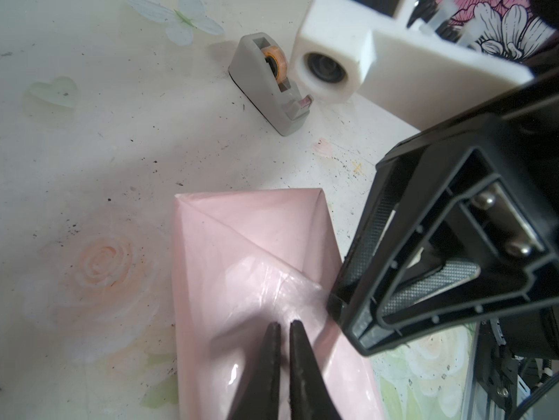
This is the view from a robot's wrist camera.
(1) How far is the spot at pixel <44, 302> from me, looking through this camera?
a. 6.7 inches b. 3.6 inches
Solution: a. 6.7 inches
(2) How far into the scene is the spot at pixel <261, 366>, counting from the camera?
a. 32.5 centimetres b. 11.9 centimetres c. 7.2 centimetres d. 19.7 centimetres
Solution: c. 7.2 centimetres
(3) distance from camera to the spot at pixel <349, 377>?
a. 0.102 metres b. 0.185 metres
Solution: a. 0.102 metres
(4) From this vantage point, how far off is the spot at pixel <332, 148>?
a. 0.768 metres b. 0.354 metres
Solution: b. 0.354 metres
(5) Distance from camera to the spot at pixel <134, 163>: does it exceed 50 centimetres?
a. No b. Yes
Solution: a. No
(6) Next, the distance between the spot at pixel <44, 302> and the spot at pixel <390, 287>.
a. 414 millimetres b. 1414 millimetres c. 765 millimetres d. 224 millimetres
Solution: d. 224 millimetres
